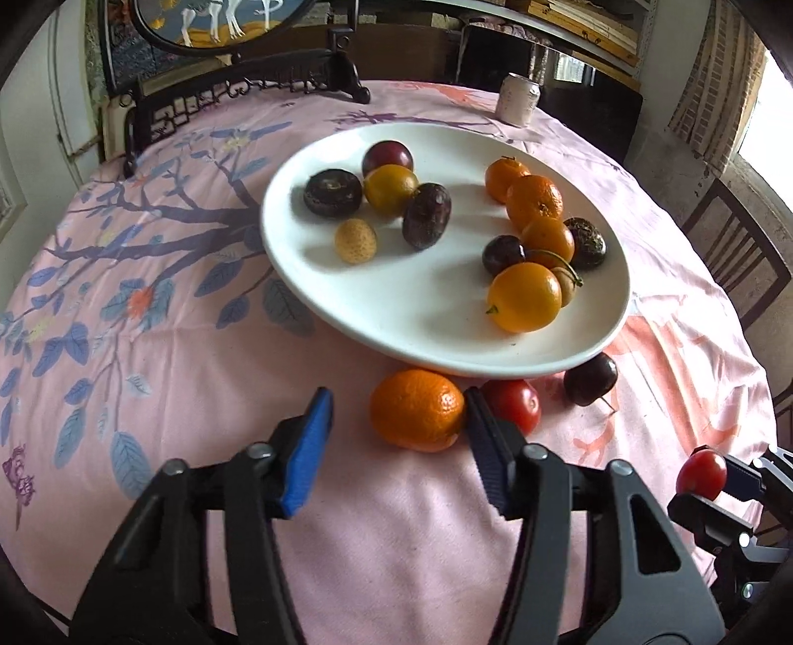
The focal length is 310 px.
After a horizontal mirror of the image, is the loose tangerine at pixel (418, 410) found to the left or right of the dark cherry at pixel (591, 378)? Right.
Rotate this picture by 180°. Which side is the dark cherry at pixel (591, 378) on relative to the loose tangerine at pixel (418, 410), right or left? Left.
